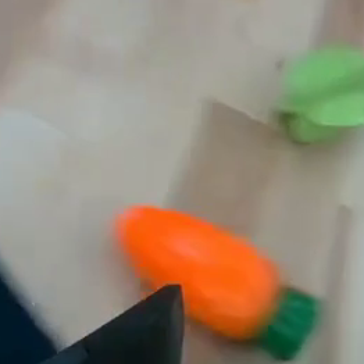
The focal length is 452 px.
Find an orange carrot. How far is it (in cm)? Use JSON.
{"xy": [206, 275], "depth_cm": 17.4}
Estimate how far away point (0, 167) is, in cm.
18.9
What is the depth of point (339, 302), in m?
0.235
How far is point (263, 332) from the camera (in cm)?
18.1
